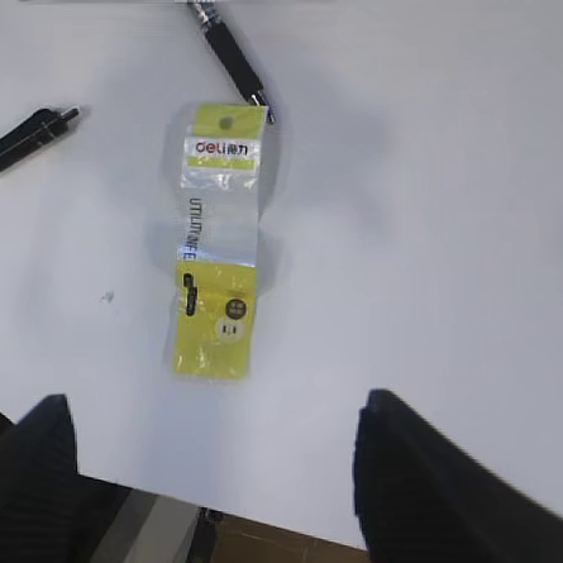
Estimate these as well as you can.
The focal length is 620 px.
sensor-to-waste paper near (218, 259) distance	0.301 meters
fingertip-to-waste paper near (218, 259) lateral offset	right 0.007 meters
